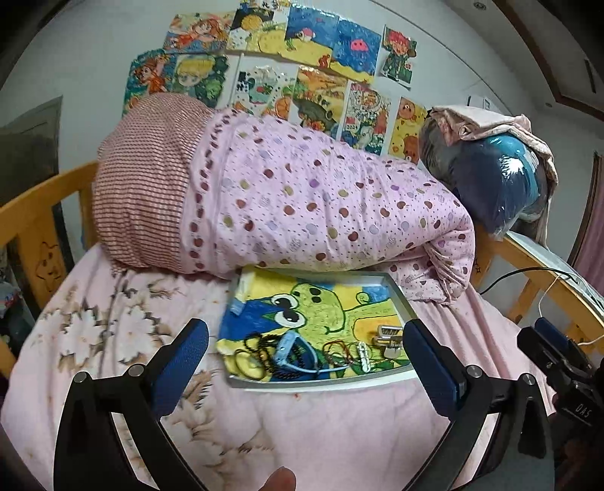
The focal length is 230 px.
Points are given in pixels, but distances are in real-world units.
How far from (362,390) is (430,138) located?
831 mm

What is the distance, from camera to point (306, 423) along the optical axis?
0.243 meters

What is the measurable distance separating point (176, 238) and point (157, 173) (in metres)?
0.128

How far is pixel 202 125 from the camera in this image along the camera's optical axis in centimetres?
40.0

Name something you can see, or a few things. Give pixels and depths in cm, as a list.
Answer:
- small white beaded clip (363, 355): 35.2 cm
- shallow silver-rimmed tray (401, 298): 46.8 cm
- bed (321, 426): 24.2 cm
- rolled pink spotted quilt (321, 199): 42.5 cm
- pale blue watch (288, 346): 30.7 cm

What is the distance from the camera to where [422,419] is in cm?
24.9

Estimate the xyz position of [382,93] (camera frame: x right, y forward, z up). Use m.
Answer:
(0.417, 0.958, 0.848)

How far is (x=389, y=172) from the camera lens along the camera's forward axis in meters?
0.517

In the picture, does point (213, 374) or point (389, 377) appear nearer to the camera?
point (213, 374)

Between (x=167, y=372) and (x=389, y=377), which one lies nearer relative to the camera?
(x=167, y=372)

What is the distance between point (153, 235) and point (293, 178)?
283 millimetres

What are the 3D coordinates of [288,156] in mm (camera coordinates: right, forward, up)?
(-29, 442, 199)

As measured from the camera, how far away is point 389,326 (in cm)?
38.3

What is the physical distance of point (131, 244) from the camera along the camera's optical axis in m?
0.363

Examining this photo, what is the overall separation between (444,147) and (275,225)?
0.620 metres

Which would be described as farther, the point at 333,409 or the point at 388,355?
the point at 388,355

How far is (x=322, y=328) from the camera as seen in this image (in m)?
0.398

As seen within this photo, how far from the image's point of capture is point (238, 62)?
72.7 cm
